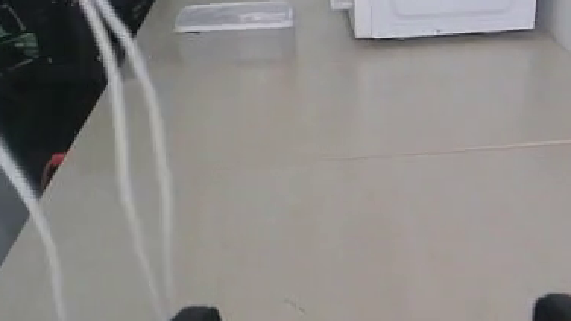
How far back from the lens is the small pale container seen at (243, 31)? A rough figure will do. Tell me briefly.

Depth: 117 centimetres.

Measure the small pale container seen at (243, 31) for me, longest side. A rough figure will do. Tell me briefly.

Maybe 18 centimetres.

